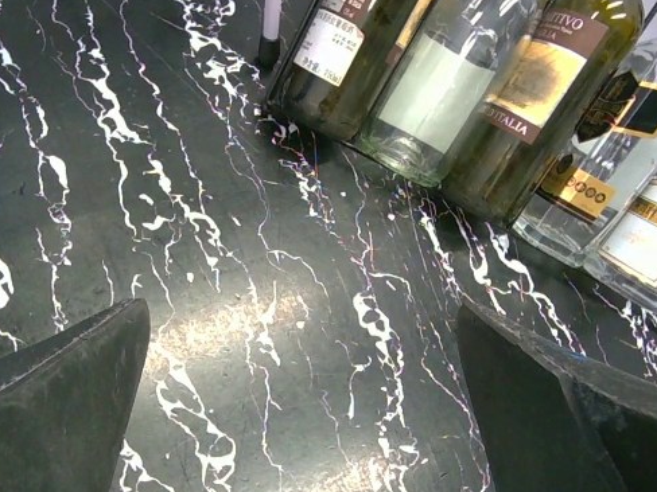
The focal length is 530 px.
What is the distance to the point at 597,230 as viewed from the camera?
0.476 metres

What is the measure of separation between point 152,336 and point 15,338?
84 millimetres

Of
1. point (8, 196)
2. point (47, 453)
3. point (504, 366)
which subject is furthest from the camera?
point (8, 196)

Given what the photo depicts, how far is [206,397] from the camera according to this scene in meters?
0.357

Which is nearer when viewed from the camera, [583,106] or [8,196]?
[8,196]

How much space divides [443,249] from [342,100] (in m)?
0.167

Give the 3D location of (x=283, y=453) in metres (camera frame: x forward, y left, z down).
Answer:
(0.364, 0.031, 0.145)

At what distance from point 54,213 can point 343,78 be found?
0.763 feet

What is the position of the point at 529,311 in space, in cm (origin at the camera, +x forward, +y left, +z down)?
(50.1, -18.9, 6.1)

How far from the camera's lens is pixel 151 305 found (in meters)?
0.364

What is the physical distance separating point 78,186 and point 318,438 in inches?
9.89

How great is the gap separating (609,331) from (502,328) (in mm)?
485

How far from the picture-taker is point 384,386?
0.414 m

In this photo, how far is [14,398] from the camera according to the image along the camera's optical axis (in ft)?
0.258

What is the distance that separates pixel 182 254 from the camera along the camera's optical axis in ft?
1.266

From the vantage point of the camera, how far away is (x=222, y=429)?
0.354m

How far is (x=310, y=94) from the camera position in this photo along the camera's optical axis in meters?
0.412

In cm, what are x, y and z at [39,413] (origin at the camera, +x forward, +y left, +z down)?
(8.7, 4.9, 2.8)

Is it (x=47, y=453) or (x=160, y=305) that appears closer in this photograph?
(x=47, y=453)

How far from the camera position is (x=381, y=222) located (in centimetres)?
46.9

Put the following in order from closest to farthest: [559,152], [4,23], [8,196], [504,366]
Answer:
[504,366]
[8,196]
[4,23]
[559,152]

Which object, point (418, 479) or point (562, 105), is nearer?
point (418, 479)

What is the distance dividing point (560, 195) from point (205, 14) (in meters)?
0.356
